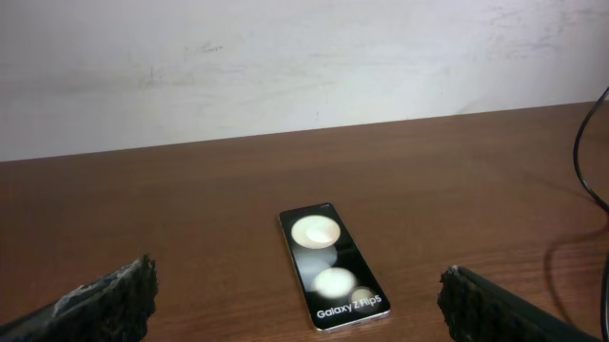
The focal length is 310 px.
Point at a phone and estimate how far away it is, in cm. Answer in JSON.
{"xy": [347, 302], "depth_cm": 27.4}
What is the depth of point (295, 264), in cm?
31.6
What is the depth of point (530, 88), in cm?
66.5
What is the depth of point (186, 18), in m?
0.503
